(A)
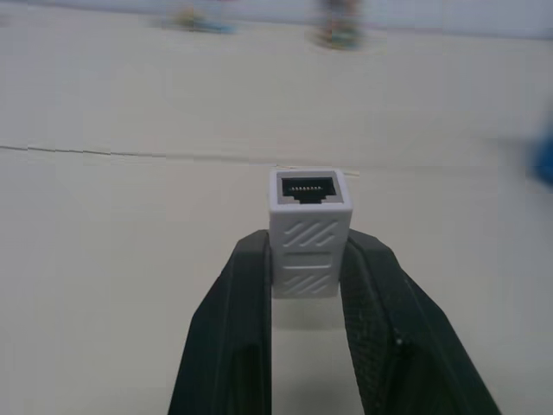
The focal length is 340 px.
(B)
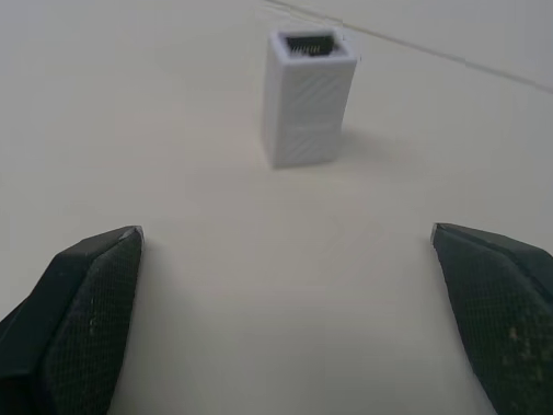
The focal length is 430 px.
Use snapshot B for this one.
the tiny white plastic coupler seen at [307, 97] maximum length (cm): 3.5
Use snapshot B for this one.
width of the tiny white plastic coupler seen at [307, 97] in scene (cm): 2.1
